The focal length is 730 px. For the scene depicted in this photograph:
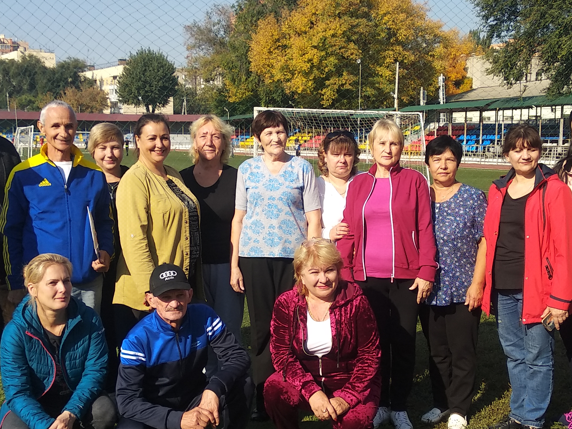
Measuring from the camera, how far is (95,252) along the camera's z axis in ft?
14.2

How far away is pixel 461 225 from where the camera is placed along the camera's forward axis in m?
4.45

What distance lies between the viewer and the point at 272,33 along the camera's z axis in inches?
1926

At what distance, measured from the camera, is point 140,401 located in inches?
149

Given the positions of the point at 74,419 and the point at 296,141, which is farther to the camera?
the point at 296,141

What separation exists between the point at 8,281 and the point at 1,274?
241 millimetres

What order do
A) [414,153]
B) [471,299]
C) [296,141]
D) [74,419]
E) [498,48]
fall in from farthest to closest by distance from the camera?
[498,48]
[296,141]
[414,153]
[471,299]
[74,419]

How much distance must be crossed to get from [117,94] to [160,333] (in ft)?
246

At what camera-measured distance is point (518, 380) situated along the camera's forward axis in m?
4.30

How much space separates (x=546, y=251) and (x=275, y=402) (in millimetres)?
1728

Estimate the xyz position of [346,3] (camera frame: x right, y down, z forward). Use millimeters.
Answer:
(3676, -12542, 44678)

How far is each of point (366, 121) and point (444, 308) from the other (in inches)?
671

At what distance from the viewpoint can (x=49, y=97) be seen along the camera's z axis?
45.7m

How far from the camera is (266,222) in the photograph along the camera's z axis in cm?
449

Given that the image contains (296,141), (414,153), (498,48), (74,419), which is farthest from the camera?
(498,48)

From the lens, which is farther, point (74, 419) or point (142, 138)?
point (142, 138)

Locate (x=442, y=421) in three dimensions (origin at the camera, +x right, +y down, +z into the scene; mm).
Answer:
(1009, 1330, 4590)

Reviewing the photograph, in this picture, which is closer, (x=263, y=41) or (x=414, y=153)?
(x=414, y=153)

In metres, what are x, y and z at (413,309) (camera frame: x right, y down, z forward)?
(0.78, 0.58, 4.44)

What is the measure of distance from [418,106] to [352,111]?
34.4 meters

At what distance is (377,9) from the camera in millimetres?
45736

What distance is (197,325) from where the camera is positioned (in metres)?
3.97

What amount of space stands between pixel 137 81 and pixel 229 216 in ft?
216
